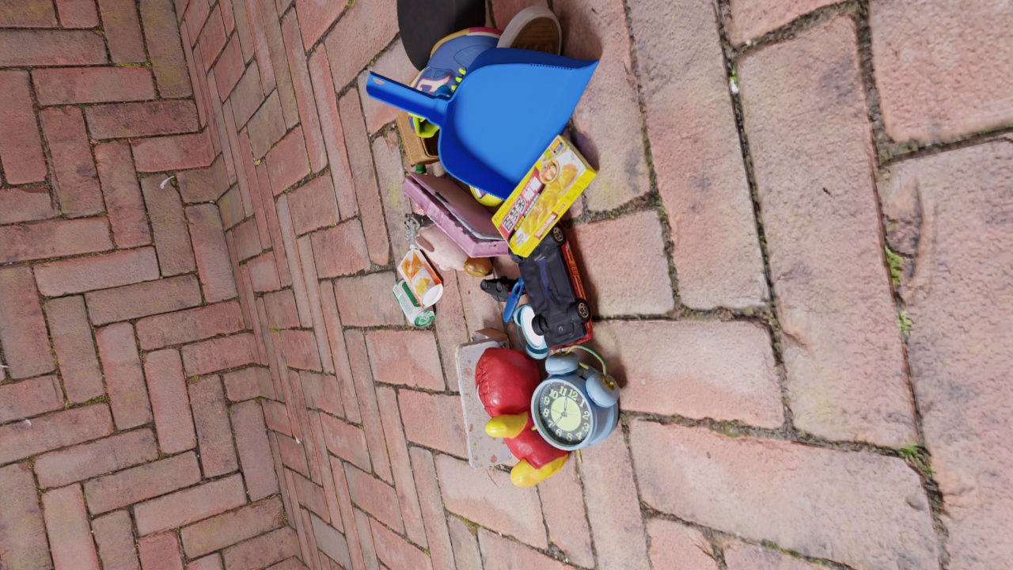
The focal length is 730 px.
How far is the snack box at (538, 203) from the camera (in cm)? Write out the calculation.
Edge pixels: (579, 152), (506, 241)
Physical span: about 15.3 cm
Span in the image = sqrt((579 - 506)^2 + (241 - 152)^2) = 115 px
Depth = focal length * physical span / span in the image = 730 * 15.3 / 115 = 97.1 cm
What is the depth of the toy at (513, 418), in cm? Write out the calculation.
Edge pixels: (492, 347), (541, 482)
Physical span: about 21.7 cm
Span in the image = sqrt((541 - 492)^2 + (482 - 347)^2) = 144 px
Depth = focal length * physical span / span in the image = 730 * 21.7 / 144 = 110.0 cm
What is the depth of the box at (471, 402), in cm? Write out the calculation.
Edge pixels: (482, 336), (486, 468)
Physical span: about 22.1 cm
Span in the image = sqrt((486 - 482)^2 + (468 - 336)^2) = 132 px
Depth = focal length * physical span / span in the image = 730 * 22.1 / 132 = 122.2 cm
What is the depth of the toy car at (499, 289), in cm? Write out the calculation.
Edge pixels: (482, 290), (524, 284)
Physical span: about 6.6 cm
Span in the image = sqrt((524 - 482)^2 + (290 - 284)^2) = 42 px
Depth = focal length * physical span / span in the image = 730 * 6.6 / 42 = 114.7 cm
